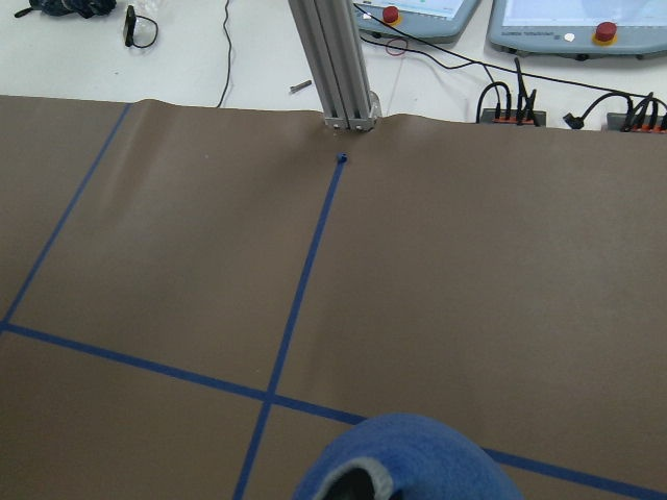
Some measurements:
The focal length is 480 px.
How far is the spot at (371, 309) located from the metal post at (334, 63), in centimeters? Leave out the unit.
29.5
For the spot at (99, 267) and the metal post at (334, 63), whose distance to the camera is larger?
spot at (99, 267)
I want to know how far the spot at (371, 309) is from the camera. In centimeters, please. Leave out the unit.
54.8
